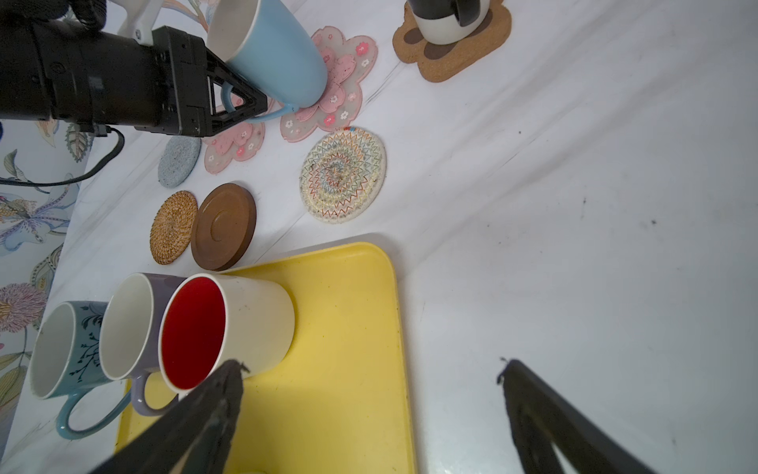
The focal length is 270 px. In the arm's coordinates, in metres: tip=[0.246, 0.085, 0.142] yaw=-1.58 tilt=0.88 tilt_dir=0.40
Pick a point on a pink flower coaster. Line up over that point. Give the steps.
Pink flower coaster: pixel (349, 82)
Going straight down, the gripper lands at: (439, 343)
Gap right in the image ≈ -0.082 m
Gap up in the image ≈ 0.267 m
Image right, in the arm's axes = (cos(yaw), sin(yaw)) = (cos(-1.58), sin(-1.58)) = (-0.009, -1.000)
Image up, in the arm's axes = (-sin(yaw), cos(yaw)) = (1.000, -0.009)
Move = gap right × image right + gap up × image up = -0.082 × (-0.009, -1.000) + 0.267 × (1.000, -0.009) = (0.268, 0.080) m
Target = tip + move = (0.246, 0.085) + (0.268, 0.080) = (0.514, 0.165) m
Distance to move = √(0.268² + 0.080²) = 0.280 m
Already lined up (within 0.02 m)? 0.280 ≥ 0.02, so no
